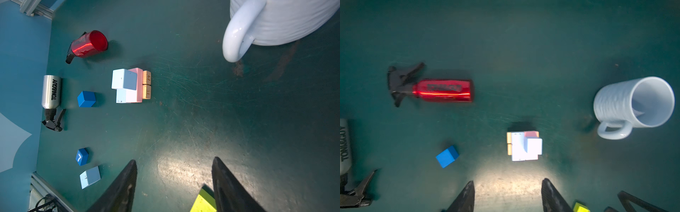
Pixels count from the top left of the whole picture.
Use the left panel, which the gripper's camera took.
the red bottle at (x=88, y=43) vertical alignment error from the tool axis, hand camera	up by 6.6 cm
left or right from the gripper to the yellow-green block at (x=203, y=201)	right
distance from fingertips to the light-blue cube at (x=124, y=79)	14.8 cm
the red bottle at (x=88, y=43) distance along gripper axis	25.7 cm
